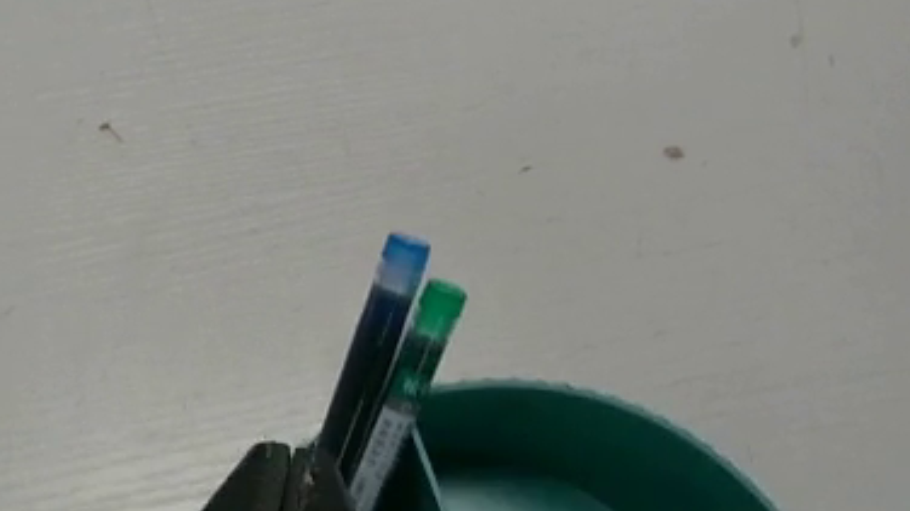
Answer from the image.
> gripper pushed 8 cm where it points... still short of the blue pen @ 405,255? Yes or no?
No.
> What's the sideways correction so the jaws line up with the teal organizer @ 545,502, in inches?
Right 3 in.
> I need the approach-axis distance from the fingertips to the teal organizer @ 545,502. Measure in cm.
6 cm.
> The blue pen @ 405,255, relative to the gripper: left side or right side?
Right.
